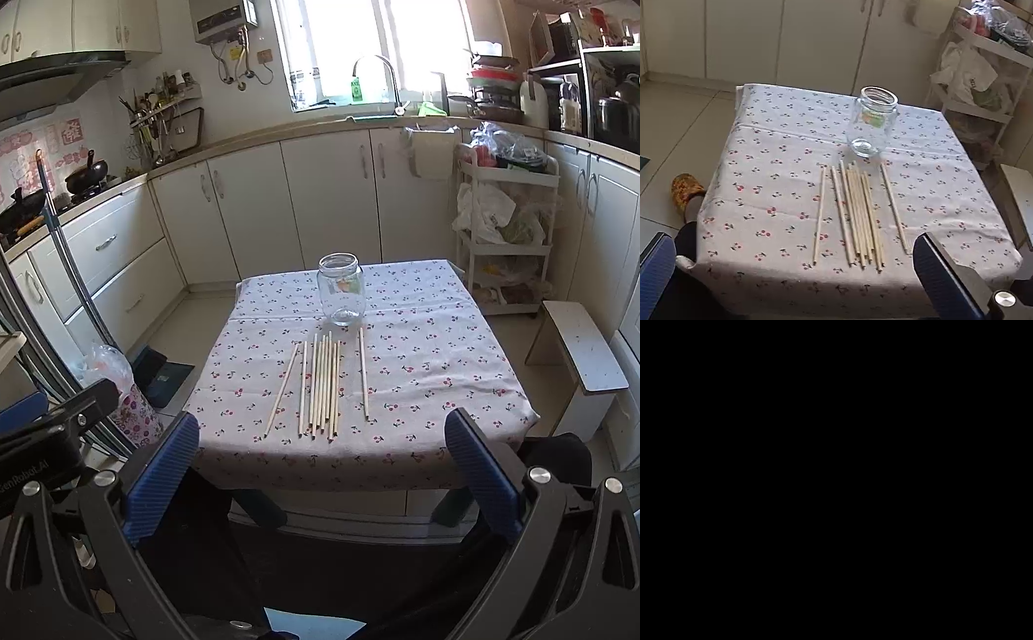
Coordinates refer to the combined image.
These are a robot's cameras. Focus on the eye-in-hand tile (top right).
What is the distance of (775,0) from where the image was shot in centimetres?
112.9

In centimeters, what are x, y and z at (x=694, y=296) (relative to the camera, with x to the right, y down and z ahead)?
(-18.9, 19.1, 34.4)

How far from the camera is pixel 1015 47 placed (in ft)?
3.14

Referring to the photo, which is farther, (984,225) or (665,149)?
(665,149)

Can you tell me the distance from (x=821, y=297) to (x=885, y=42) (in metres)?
1.14

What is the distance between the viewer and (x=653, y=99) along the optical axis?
1.28 metres

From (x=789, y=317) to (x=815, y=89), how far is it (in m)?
1.04

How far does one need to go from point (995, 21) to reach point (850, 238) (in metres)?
1.05

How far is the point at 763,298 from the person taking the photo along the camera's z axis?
35.0 centimetres

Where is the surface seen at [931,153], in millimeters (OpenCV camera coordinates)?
(212, -13, 633)

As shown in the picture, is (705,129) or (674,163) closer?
(674,163)

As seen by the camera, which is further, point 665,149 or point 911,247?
point 665,149

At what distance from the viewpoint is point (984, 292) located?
0.251ft

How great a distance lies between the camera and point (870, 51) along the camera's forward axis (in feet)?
4.15

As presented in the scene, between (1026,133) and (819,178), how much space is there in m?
1.07

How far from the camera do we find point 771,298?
34.9 cm

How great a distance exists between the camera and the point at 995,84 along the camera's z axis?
1069mm
